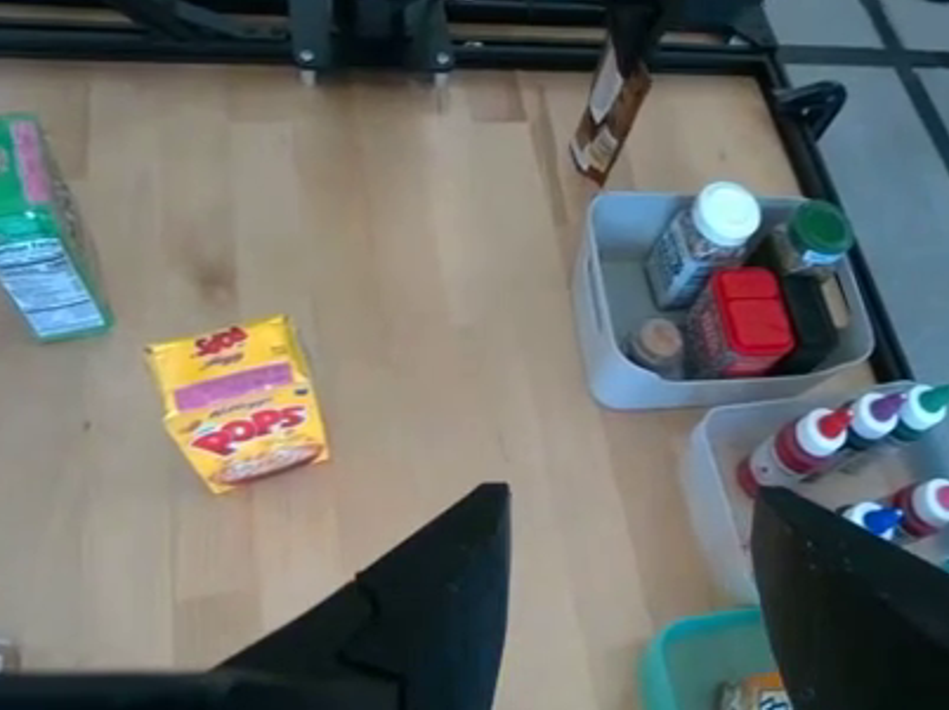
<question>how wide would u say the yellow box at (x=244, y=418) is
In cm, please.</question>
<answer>7.0 cm.</answer>
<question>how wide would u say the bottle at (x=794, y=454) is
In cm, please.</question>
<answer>3.8 cm.</answer>
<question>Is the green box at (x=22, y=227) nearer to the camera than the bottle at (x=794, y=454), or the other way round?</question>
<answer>The green box.</answer>
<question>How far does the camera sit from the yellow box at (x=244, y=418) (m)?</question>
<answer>0.395 m.</answer>
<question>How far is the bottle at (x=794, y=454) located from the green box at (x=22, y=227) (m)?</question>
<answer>0.451 m.</answer>
